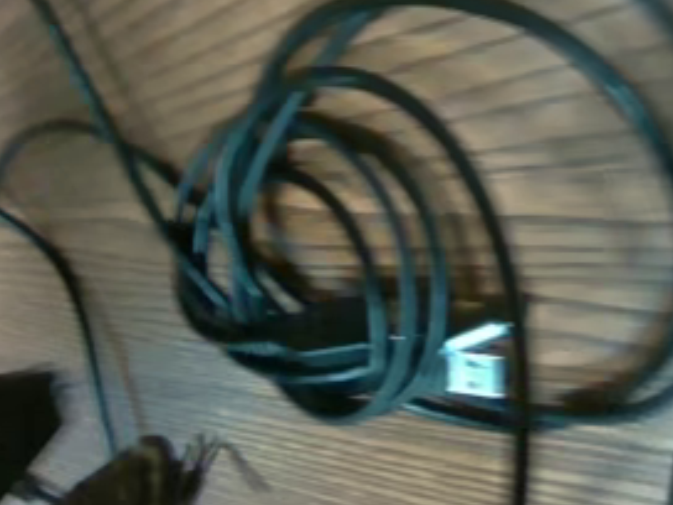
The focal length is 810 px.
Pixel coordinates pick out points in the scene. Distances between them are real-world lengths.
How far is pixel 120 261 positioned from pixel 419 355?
147mm

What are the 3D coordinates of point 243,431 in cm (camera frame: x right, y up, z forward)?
(-3.2, -6.5, 30.5)

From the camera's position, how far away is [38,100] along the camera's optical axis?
29.4cm

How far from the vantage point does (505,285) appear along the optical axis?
196mm

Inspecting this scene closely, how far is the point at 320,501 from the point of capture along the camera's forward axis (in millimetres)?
295

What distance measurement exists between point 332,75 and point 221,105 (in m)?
0.049

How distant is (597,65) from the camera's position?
15.8 centimetres

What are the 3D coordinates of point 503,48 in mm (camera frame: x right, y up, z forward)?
(37, 45, 171)

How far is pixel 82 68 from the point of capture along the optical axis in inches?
10.59

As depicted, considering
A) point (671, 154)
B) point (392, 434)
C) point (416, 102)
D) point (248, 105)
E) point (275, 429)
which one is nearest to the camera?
point (671, 154)

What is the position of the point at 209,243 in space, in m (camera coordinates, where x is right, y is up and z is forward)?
(-0.038, 0.003, 0.254)

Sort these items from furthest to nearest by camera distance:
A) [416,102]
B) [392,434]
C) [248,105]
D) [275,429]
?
[275,429]
[392,434]
[248,105]
[416,102]

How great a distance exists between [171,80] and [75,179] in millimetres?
76

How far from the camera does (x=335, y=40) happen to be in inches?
7.72

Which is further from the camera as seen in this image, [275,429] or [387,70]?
[275,429]

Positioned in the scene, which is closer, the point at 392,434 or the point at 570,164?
the point at 570,164

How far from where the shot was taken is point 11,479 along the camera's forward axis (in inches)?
8.05

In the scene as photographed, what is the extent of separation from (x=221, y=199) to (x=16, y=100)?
0.121m

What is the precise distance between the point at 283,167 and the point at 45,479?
28.9 cm

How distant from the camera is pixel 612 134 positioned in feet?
0.537

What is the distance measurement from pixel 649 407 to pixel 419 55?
100mm

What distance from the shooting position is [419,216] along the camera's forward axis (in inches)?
8.07

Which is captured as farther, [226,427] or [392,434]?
[226,427]
